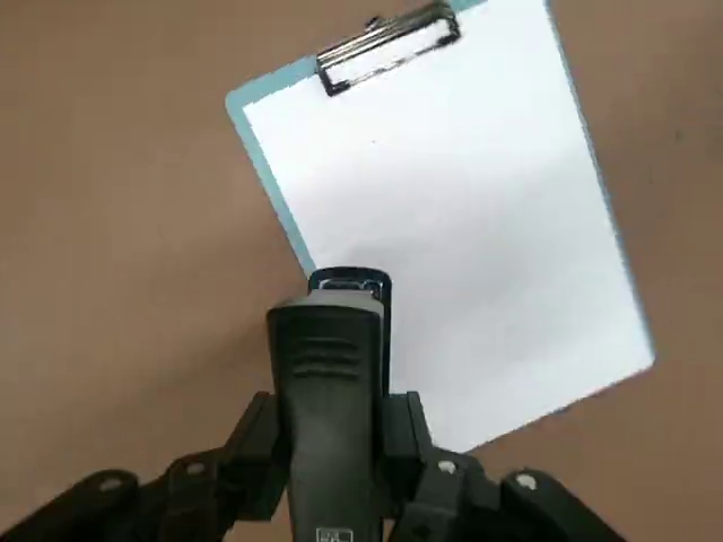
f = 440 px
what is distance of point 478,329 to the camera ~33 cm
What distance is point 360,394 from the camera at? ~12 cm
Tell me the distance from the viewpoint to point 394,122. ~29 cm
